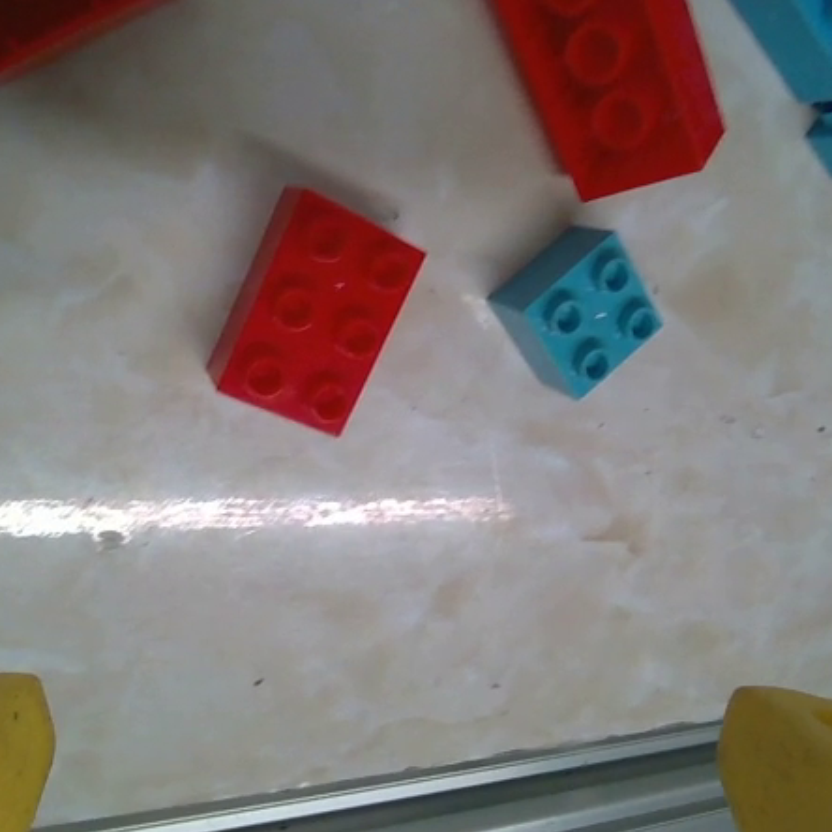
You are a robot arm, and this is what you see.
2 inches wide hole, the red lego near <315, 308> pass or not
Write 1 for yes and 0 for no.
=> 1
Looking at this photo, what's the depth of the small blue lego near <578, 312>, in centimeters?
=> Its depth is about 18.2 centimeters.
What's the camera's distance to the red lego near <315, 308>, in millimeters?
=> Maybe 159 millimeters.
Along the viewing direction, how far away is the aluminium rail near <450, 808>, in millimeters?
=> 267 millimeters.
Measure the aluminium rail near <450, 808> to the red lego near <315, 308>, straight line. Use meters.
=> Looks like 0.198 meters.
